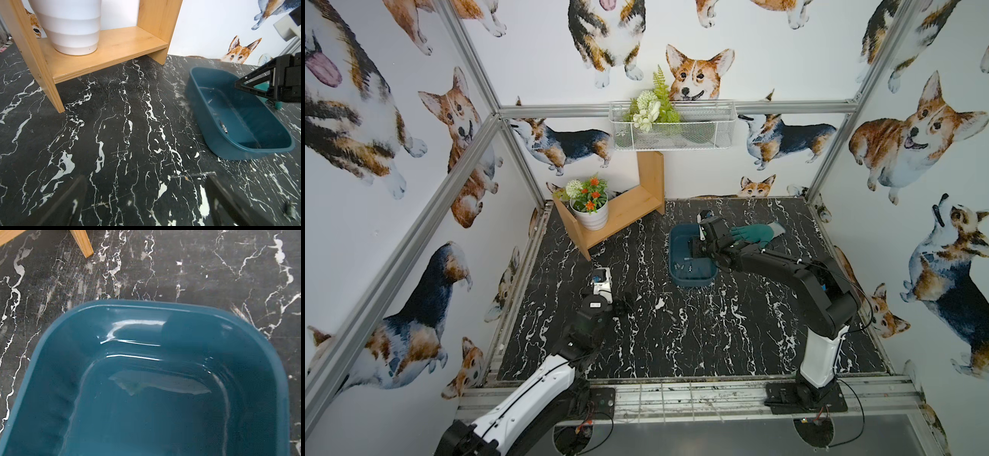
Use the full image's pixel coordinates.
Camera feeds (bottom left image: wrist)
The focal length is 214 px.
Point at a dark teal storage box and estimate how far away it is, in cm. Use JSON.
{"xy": [29, 409], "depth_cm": 16.2}
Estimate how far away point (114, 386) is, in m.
0.21
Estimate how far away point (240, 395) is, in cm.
16.9
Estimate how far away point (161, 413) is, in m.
0.19
